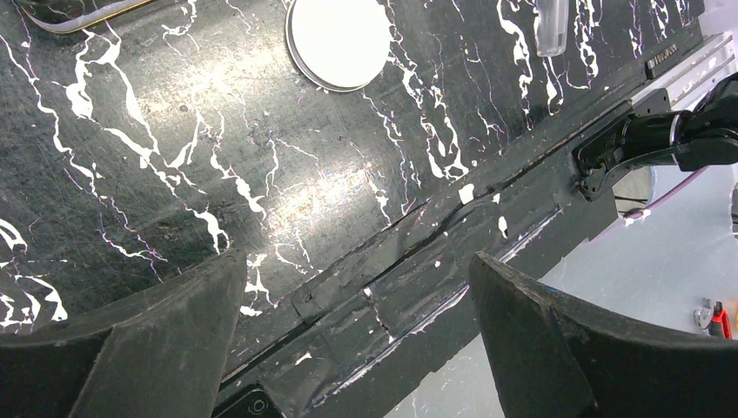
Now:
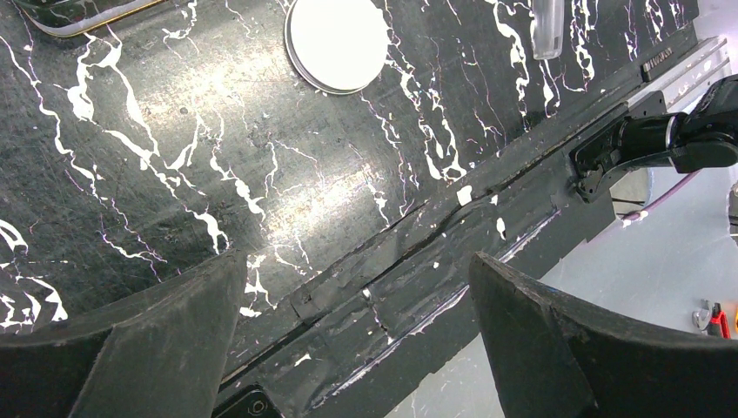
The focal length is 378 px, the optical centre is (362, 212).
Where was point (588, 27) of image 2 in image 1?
[593, 23]
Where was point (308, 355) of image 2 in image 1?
[309, 354]
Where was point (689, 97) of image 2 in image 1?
[694, 94]
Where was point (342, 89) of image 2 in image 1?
[344, 86]
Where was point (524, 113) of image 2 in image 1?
[527, 111]
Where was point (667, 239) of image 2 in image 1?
[670, 238]
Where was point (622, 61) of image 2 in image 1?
[626, 58]
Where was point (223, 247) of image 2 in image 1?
[223, 246]
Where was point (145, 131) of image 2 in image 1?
[145, 129]
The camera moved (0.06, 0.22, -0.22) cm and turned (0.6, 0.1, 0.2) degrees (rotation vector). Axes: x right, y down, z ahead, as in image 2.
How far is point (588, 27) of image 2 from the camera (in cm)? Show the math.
Same point in image 1: (593, 23)
Lens distortion: small
With the camera's turn undone = (593, 23) rotated by (-0.6, -0.1, -0.2) degrees = (590, 27)
Parallax in x = 590 - 588 = 2 px, too small to triangulate
Depth by eye: about 43.9 cm
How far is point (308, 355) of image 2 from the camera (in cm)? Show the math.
Same point in image 1: (309, 354)
Lens distortion: small
With the camera's turn undone = (309, 354) rotated by (-0.6, -0.1, -0.2) degrees = (309, 359)
Parallax in y = 359 - 355 = 4 px, too small to triangulate
Depth by eye: about 31.6 cm
